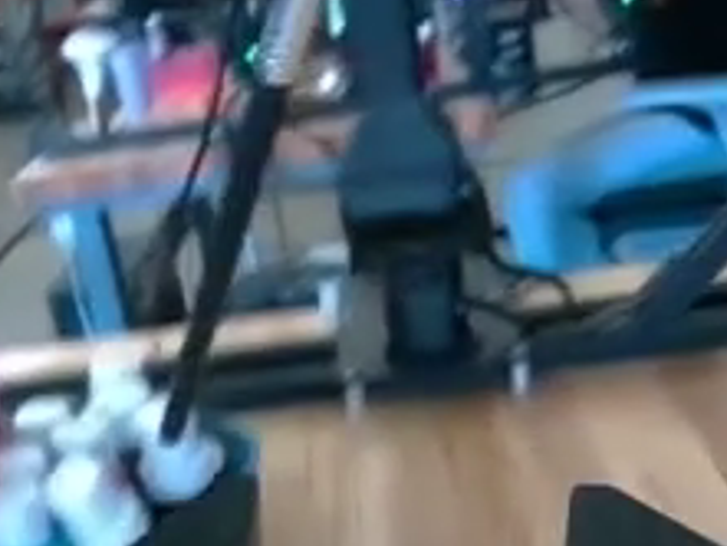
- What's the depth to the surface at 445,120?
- 65.2 cm.
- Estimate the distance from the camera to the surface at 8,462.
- 43.9 cm.
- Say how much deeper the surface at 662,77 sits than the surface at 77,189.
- 39.9 cm.
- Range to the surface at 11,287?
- 402.9 cm.
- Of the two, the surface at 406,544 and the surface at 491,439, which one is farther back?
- The surface at 491,439.
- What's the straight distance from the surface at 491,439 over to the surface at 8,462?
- 29.4 cm.
